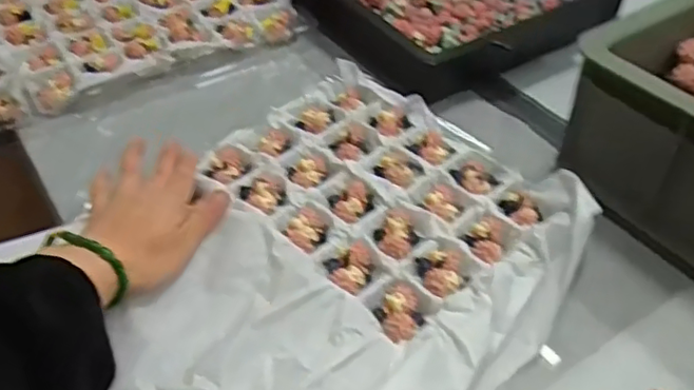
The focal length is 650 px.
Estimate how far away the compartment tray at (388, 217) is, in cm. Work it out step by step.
Endpoints: (274, 107), (475, 278)
Physical size ≈ 20.6 cm
Size in pixels = sqrt((475 - 274)^2 + (278 - 107)^2) = 264 px
Depth = focal length * physical size / size in pixels = 650 * 20.6 / 264 = 50.7 cm
